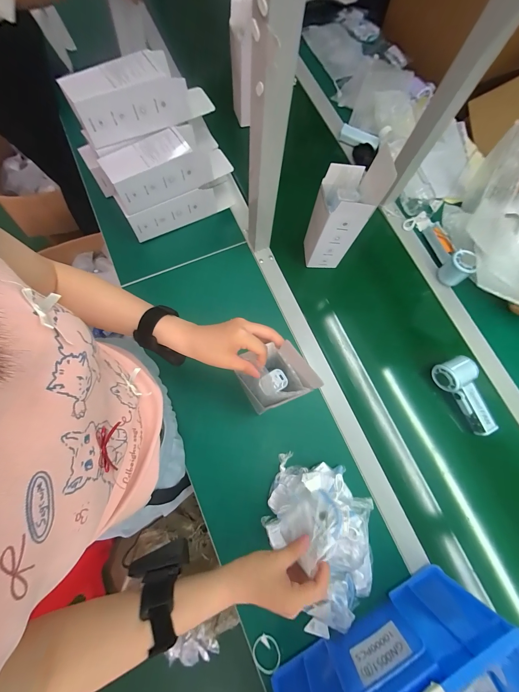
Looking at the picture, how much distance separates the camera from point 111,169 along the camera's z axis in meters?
0.47

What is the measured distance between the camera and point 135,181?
479mm

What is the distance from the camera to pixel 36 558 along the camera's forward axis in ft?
0.50

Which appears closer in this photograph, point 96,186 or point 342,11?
point 96,186

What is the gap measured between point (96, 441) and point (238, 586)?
0.24 m

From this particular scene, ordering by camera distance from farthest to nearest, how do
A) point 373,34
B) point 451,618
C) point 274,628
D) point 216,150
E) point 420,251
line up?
1. point 373,34
2. point 420,251
3. point 216,150
4. point 274,628
5. point 451,618

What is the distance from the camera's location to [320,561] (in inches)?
12.24

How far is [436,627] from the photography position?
1.211 ft

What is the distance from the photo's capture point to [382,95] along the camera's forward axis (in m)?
0.65

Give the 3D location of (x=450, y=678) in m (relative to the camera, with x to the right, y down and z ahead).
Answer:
(0.219, 0.379, 0.302)

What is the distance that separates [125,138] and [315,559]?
2.372ft

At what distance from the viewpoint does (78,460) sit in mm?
191

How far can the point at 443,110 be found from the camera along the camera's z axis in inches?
18.07

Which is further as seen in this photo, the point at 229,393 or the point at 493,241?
the point at 493,241

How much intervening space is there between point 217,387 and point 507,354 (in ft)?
2.14

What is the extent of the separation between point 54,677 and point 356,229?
68.5 cm

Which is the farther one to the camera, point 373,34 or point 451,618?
point 373,34

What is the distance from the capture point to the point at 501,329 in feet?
1.99

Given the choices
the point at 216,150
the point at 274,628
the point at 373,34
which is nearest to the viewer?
the point at 274,628

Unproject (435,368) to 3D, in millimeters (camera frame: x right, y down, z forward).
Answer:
(363, 46, 545)

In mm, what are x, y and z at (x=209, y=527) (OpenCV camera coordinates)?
(-87, 320, 464)

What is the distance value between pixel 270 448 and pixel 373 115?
2.780 feet

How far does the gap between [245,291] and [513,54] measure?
1.08 m
